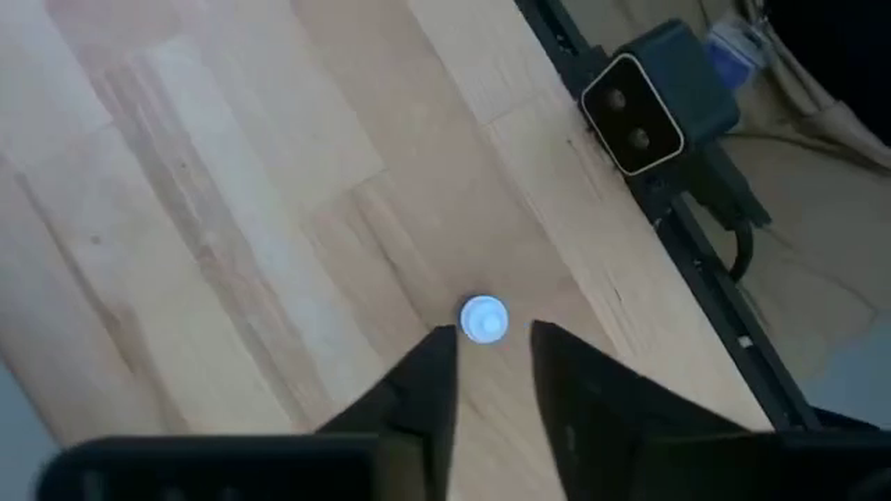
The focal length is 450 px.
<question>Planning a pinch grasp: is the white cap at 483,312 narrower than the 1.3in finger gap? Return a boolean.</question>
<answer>true</answer>
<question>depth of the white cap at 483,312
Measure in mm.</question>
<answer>around 161mm</answer>
